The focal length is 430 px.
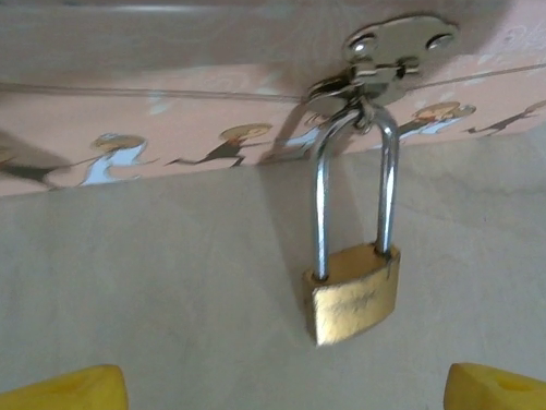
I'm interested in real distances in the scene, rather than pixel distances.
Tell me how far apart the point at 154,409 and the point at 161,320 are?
0.083ft

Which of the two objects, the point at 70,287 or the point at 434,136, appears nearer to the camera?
the point at 70,287

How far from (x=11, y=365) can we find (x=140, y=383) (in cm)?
3.4

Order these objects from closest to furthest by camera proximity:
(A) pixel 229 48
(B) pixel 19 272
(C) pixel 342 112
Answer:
(A) pixel 229 48
(C) pixel 342 112
(B) pixel 19 272

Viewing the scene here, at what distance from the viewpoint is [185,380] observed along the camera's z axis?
125 millimetres

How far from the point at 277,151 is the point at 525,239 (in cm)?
11.1

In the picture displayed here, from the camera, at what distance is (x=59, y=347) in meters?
0.119

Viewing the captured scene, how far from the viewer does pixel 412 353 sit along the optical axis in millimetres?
144

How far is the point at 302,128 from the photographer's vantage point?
11.6 centimetres

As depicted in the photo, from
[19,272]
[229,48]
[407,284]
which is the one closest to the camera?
[229,48]

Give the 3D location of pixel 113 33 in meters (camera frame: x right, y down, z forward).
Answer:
(-0.022, -0.024, 0.061)

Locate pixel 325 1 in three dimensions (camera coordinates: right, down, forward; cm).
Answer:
(0.8, -3.0, 6.5)

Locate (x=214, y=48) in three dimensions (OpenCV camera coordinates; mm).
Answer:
(-9, -25, 70)

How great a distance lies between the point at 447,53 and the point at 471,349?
111mm

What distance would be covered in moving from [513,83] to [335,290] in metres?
0.074

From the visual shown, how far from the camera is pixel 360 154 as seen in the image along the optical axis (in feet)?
0.519

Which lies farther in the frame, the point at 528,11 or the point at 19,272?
the point at 19,272

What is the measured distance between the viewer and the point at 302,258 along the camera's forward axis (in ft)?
0.469

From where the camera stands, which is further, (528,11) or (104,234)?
(104,234)

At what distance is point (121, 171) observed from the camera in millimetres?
124

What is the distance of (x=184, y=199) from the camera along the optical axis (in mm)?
138

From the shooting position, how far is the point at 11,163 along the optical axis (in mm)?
100
